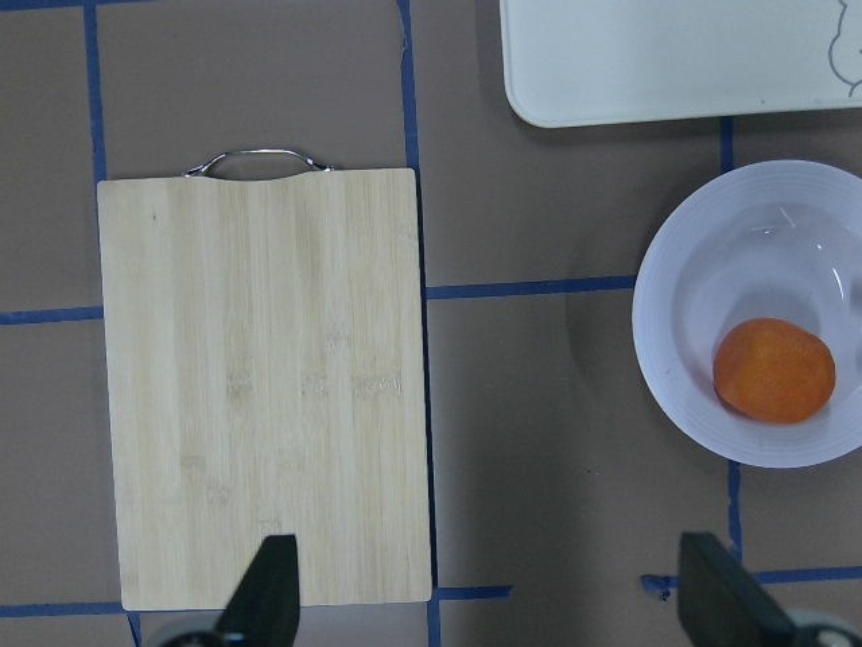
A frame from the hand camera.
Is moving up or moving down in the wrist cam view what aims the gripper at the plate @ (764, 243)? Up
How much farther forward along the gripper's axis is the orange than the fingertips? 0.267 metres
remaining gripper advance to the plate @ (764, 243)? 0.325 metres
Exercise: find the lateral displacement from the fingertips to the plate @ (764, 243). 0.234 metres to the right
